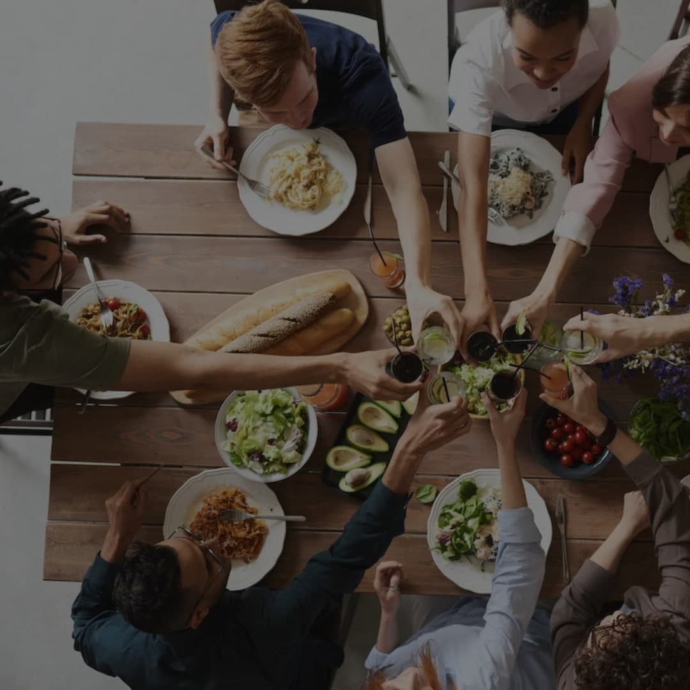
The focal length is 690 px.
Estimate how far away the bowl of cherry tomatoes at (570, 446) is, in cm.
207.8
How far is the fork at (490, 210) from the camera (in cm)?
220.3
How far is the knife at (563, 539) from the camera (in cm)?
208.8
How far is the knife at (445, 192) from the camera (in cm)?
224.0
